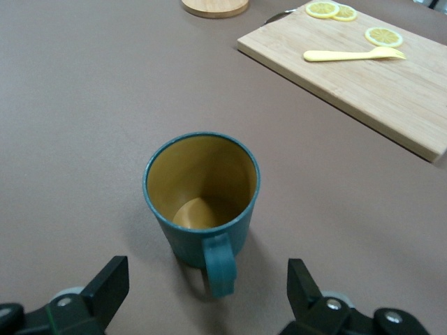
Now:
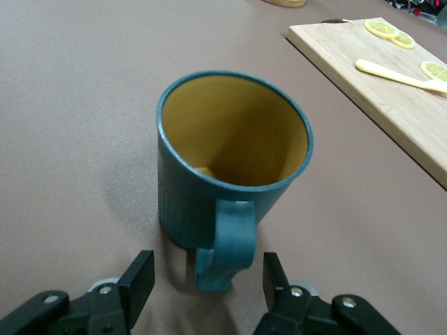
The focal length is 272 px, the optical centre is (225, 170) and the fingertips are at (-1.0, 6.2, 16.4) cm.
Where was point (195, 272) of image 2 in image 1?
[209, 285]
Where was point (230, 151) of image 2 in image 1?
[211, 181]
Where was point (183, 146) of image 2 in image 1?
[174, 189]
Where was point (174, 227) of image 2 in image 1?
[185, 256]
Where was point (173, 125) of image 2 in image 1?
[160, 184]
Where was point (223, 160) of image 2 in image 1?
[208, 188]
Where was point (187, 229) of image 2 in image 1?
[193, 257]
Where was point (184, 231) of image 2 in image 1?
[191, 258]
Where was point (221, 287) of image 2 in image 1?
[228, 292]
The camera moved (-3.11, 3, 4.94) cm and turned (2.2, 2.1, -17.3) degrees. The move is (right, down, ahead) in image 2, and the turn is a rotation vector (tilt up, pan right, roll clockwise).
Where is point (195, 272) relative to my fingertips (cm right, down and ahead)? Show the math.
Same point in image 1: (209, 285)
Lens distortion: small
With the camera's turn undone = (209, 285) rotated by (-2.2, -2.1, 17.3) degrees = (163, 286)
Shift in x = 163 - 195 = -32 px
Pixels from centre = 163 - 225 = -62 px
Depth = (focal length * move right - pixels from centre * move ahead) / shift = (272 * (-3.11) - (-62) * 4.94) / (-32) = (-845.92 - (-306.28)) / (-32) = -539.64 / (-32) = 16.9 cm
Right of the camera = (x - centre x) * depth / focal length = (195 - 225) * 16.9 / 272 = -1.9 cm
Down from the camera = (y - centre y) * depth / focal length = (272 - 170) * 16.9 / 272 = 6.3 cm
From the fingertips = (right, down, depth) - fingertips = (-1.9, 6.3, 16.9) - (-1.0, 6.2, 16.4) = (-0.9, 0.1, 0.5) cm
Between the fingers? yes
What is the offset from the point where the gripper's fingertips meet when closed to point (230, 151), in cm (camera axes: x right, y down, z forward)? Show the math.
Same point in image 1: (211, 181)
Lens distortion: small
With the camera's turn undone = (211, 181) rotated by (-2.2, -2.1, 17.3) degrees = (197, 185)
Shift in y = 185 - 151 = 34 px
Pixels from centre = 185 - 170 = 15 px
Depth = (focal length * move down - pixels from centre * move ahead) / shift = (272 * 3 - 15 * 4.94) / 34 = (816 - 74.1) / 34 = 741.9 / 34 = 21.8 cm
Right of the camera = (x - centre x) * depth / focal length = (230 - 225) * 21.8 / 272 = 0.4 cm
Down from the camera = (y - centre y) * depth / focal length = (151 - 170) * 21.8 / 272 = -1.5 cm
From the fingertips = (right, down, depth) - fingertips = (0.4, -1.5, 21.8) - (-1.0, 6.2, 16.4) = (1.4, -7.7, 5.4) cm
Between the fingers? no
